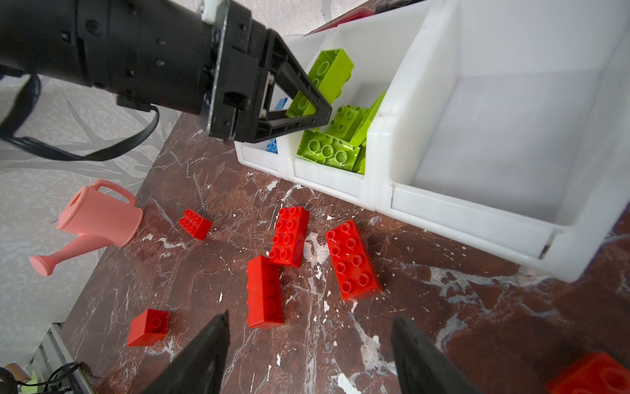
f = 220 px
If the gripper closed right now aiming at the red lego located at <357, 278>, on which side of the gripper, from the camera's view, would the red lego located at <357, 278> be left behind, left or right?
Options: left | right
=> right
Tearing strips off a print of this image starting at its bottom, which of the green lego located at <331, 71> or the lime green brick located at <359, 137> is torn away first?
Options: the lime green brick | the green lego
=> the lime green brick
